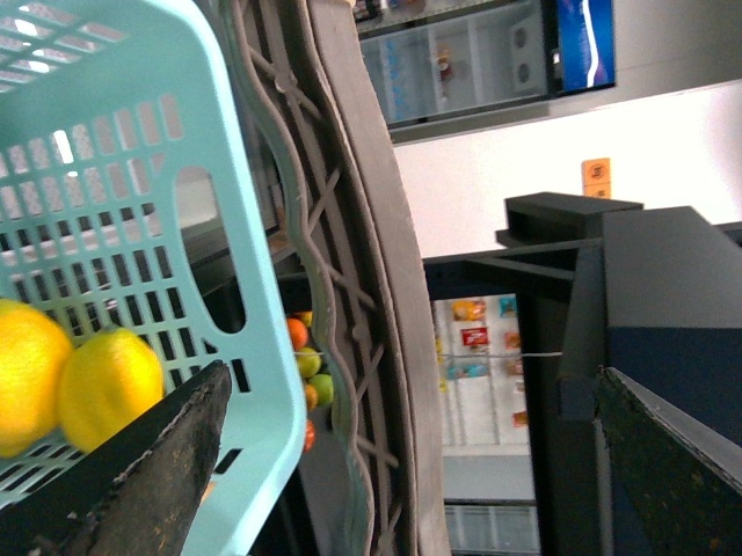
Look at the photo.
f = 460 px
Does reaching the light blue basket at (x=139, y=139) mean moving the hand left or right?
left
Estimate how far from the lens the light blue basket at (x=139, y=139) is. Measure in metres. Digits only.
0.281
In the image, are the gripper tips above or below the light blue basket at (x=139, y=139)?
below
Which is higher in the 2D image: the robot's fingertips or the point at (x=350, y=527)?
the robot's fingertips
